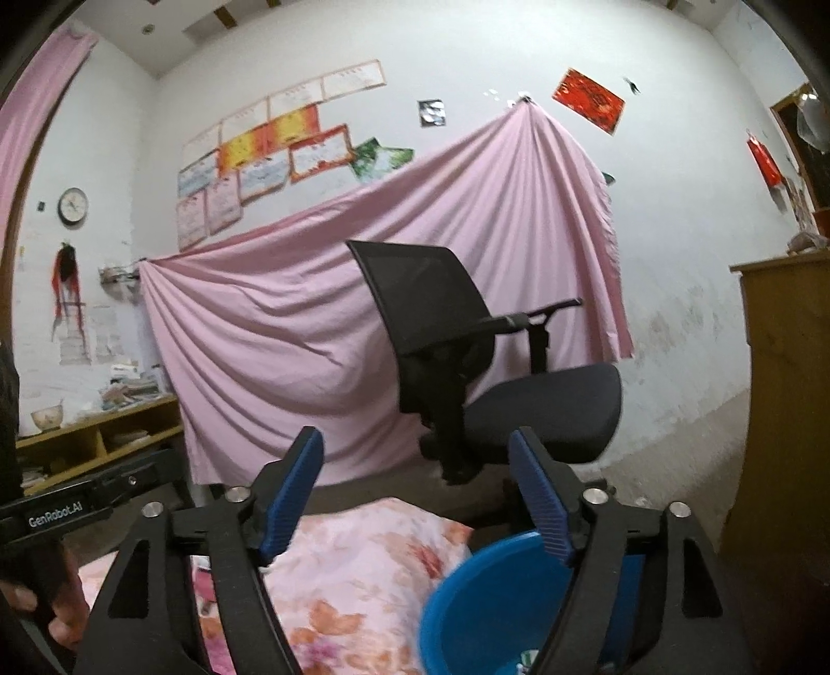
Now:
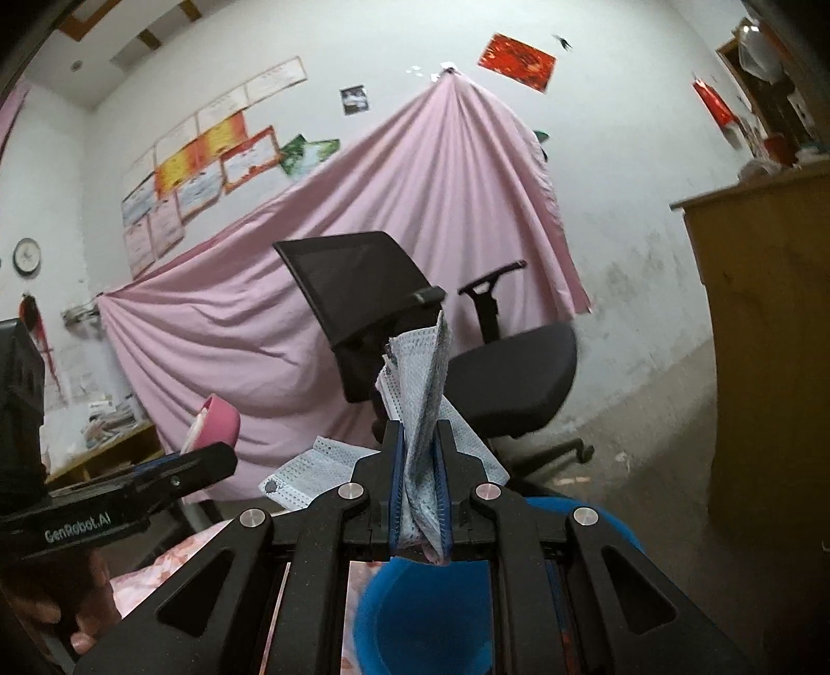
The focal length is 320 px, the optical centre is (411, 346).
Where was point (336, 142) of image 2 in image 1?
[410, 151]
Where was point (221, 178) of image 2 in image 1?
[288, 167]
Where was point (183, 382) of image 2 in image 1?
[216, 362]
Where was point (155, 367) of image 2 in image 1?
[190, 342]
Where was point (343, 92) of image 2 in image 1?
[420, 103]
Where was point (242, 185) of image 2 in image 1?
[309, 177]
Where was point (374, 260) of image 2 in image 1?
[439, 276]
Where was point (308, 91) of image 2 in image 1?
[385, 97]
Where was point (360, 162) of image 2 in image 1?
[432, 176]
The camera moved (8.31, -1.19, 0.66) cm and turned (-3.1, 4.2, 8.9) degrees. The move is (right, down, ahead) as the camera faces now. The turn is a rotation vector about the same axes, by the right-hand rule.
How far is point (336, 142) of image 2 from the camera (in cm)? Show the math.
Same point in image 1: (410, 151)
Lens distortion: too large to triangulate
Depth ≈ 101.0 cm
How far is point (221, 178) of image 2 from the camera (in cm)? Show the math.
Same point in image 1: (288, 167)
Lens distortion: too large to triangulate
Depth ≈ 101.6 cm
